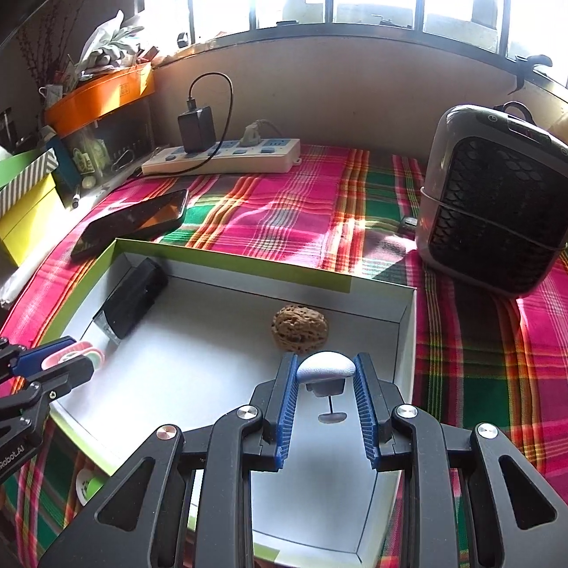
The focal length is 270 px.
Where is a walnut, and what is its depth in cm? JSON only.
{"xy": [299, 328], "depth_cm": 14.0}
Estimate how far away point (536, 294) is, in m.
0.192
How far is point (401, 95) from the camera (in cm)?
32.0
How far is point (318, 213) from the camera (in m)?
0.254
